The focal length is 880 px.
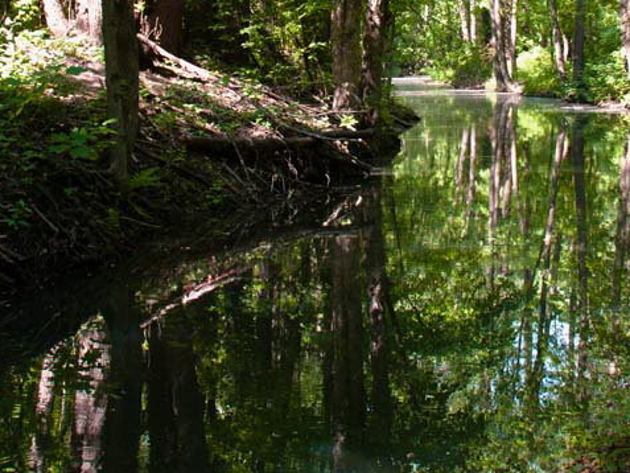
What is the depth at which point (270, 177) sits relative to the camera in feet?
43.3

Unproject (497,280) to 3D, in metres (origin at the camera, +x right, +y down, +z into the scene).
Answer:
(1.78, 0.42, 8.55)

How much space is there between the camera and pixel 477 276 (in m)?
8.76

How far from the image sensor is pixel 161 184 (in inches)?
431

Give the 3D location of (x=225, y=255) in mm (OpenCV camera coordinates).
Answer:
(-986, 191, 10105)

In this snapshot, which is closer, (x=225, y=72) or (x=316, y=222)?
(x=316, y=222)

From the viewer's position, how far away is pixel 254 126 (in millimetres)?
13011

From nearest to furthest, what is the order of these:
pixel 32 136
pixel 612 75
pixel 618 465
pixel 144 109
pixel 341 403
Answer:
pixel 618 465 < pixel 341 403 < pixel 32 136 < pixel 144 109 < pixel 612 75

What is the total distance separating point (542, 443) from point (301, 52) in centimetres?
1338

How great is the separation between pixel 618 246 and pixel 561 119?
62.3 feet

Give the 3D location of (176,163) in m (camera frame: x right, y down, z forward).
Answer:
(-1.75, -0.95, 11.41)

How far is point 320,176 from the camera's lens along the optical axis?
47.4 ft

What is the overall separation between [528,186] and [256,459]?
413 inches

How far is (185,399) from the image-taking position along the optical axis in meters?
5.87

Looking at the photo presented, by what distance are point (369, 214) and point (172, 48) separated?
4.46 meters

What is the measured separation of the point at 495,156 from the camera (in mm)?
18871

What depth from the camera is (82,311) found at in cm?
797

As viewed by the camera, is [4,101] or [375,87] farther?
[375,87]

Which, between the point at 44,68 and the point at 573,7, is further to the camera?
the point at 573,7

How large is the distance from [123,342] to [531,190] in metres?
8.74

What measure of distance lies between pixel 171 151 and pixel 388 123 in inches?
310

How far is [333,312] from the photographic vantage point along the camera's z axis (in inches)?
307

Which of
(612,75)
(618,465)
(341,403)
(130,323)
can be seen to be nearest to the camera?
(618,465)
